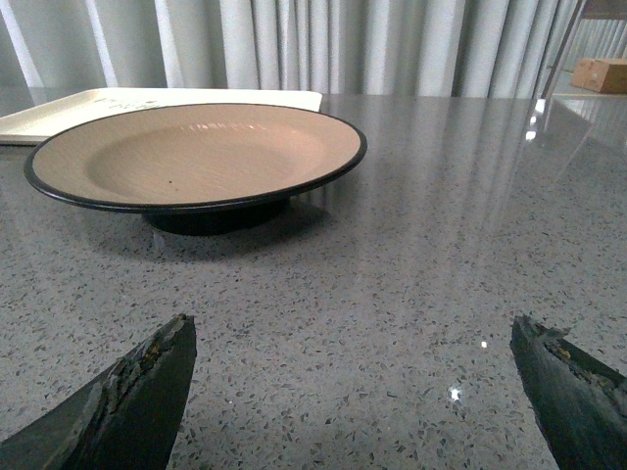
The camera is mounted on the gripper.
how much further does the gripper need to advance to be level with the plate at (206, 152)
(in centimetres) No need to be exact.
25 cm.
Give me the side offset to the plate, measured from the fingertips. (in centimetres) No need to be exact.
10 cm to the left.
